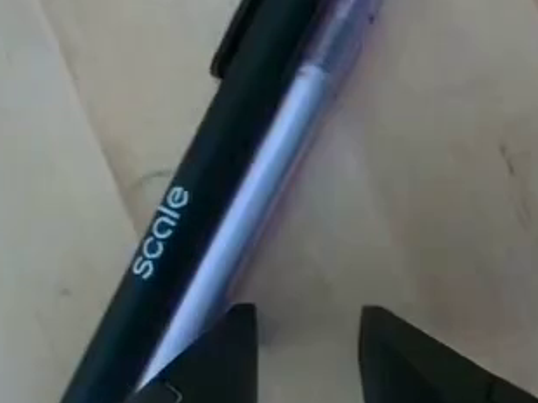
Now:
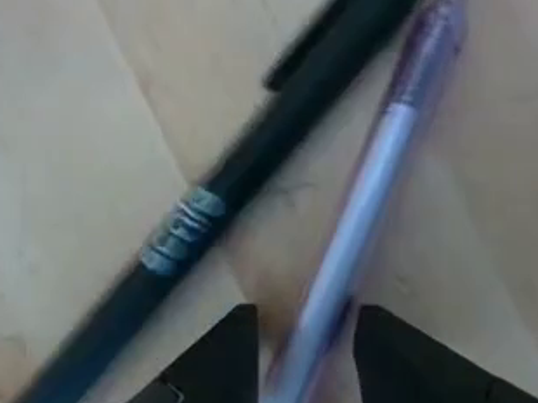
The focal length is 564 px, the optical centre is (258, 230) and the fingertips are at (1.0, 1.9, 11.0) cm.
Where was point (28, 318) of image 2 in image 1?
out of view
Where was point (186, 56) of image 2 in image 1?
[113, 34]
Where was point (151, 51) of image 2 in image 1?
[79, 27]
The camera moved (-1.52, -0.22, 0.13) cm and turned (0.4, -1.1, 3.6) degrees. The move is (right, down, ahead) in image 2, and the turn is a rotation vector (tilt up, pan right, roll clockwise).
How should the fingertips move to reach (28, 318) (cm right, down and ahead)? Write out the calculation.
In image 1: out of view, so can't triangulate
Depth by eye ≈ 11.2 cm
Right of the camera = (x - centre x) × depth / focal length = (28 - 258) × 11.2 / 564 = -4.6 cm
Down from the camera = (y - centre y) × depth / focal length = (318 - 230) × 11.2 / 564 = 1.7 cm
From the fingertips = (right, down, depth) - fingertips = (-4.6, 1.7, 11.2) - (1.0, 1.9, 11.0) = (-5.6, -0.2, 0.2) cm
Would closing now pinch that exact spot? no
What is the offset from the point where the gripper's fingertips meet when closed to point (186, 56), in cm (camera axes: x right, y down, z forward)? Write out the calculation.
In image 1: (113, 34)
Lens distortion: small
With the camera's turn undone = (113, 34) rotated by (-0.4, 1.1, -3.6) degrees = (113, 48)
Disparity in x = 113 - 186 = -73 px
Pixels from centre = 113 - 258 = -145 px
Depth = (focal length × move right - pixels from centre × move ahead) / disparity = (564 × (-1.52) - (-145) × 0.13) / (-73) = (-857.28 - (-18.85)) / (-73) = -838.43 / (-73) = 11.5 cm
Right of the camera = (x - centre x) × depth / focal length = (186 - 258) × 11.5 / 564 = -1.5 cm
Down from the camera = (y - centre y) × depth / focal length = (56 - 230) × 11.5 / 564 = -3.5 cm
From the fingertips = (right, down, depth) - fingertips = (-1.5, -3.5, 11.5) - (1.0, 1.9, 11.0) = (-2.5, -5.4, 0.5) cm
Would closing now pinch that exact spot? no
